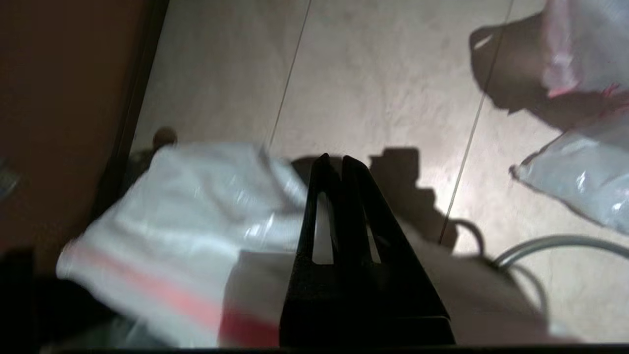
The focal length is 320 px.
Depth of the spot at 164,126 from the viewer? 627 millimetres
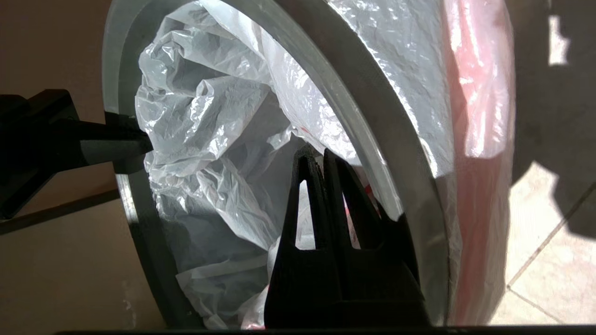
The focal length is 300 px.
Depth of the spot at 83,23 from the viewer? 491 millimetres
